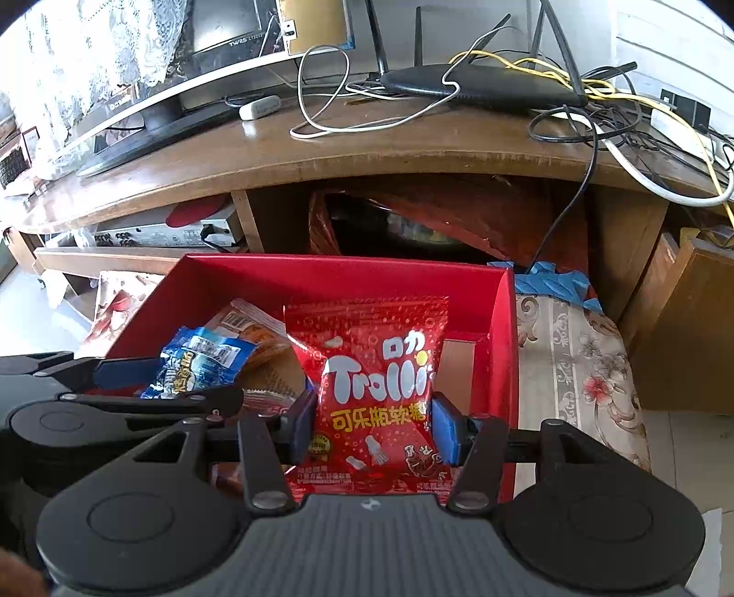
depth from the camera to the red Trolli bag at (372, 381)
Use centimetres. 13.7 cm
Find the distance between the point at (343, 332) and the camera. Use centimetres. 14.4 cm
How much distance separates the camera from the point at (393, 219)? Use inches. 14.9 in
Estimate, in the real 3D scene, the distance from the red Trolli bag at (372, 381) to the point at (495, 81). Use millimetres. 349 mm
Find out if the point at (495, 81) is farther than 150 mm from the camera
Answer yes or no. yes
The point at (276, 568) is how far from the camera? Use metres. 0.039 m
